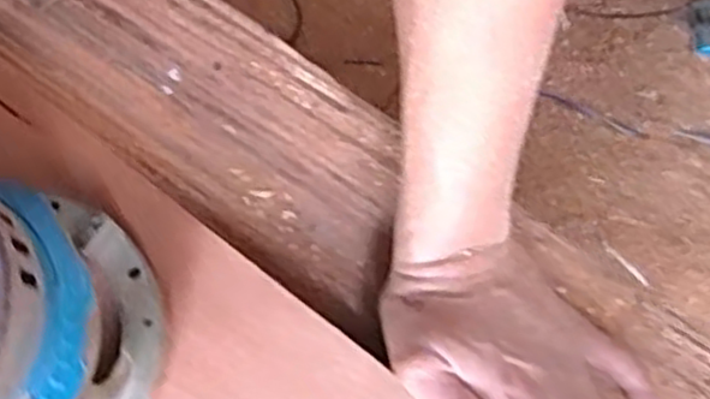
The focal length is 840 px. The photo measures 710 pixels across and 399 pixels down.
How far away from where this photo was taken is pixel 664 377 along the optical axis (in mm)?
499

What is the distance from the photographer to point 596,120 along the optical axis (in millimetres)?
1290

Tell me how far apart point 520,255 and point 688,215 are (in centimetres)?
84.8

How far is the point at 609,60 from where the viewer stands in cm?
131.5

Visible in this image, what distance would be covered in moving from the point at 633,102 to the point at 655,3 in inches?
6.45

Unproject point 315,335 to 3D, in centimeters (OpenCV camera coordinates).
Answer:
(-2.2, 6.9, 44.3)

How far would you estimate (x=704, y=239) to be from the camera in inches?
48.11

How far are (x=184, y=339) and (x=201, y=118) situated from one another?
0.139 m

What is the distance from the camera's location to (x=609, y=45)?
1.312 meters

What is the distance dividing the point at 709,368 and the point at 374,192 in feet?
0.692

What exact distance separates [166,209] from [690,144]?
102.2cm

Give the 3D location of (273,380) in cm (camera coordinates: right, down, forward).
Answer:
(-4.3, 9.1, 43.8)

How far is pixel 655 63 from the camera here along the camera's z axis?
1.298 metres

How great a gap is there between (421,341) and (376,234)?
0.285 feet

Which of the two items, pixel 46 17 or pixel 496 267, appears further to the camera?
pixel 46 17

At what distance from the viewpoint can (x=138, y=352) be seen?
0.417 meters

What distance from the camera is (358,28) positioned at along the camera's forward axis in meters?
1.331

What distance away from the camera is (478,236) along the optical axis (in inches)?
17.81

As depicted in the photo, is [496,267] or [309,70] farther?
[309,70]

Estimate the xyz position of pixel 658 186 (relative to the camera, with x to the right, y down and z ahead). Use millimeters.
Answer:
(434, -23, 1258)
